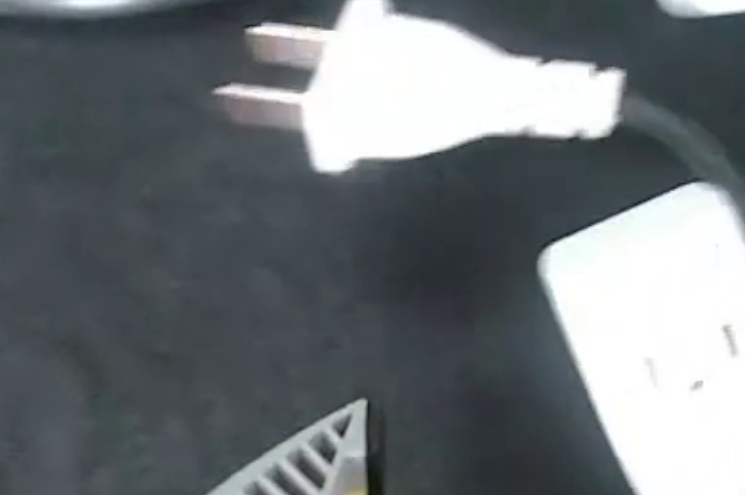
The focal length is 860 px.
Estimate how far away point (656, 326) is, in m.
0.129
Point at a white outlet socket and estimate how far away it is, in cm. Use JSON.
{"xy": [692, 351], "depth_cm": 13.1}
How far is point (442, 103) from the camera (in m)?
0.118
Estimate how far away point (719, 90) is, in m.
0.134
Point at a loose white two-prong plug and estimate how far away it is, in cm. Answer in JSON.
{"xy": [408, 84], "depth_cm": 11.7}
